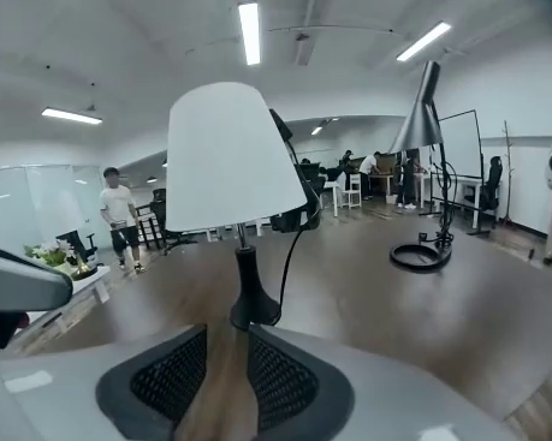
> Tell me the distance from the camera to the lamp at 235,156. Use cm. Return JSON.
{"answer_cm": 18.3}
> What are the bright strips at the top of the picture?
Ceiling lights
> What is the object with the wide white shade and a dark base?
A table lamp
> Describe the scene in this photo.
This is a wide-angle view across a brown tabletop in a bright, white-walled room, with the dark, textured pads of a gripper at the bottom. Two table lamps stand on the table. Several people, along with desks and chairs, can be seen in the background.
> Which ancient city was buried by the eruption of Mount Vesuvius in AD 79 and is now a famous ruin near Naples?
The city was Pompeii.
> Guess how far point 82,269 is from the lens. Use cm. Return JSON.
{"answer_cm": 46.2}
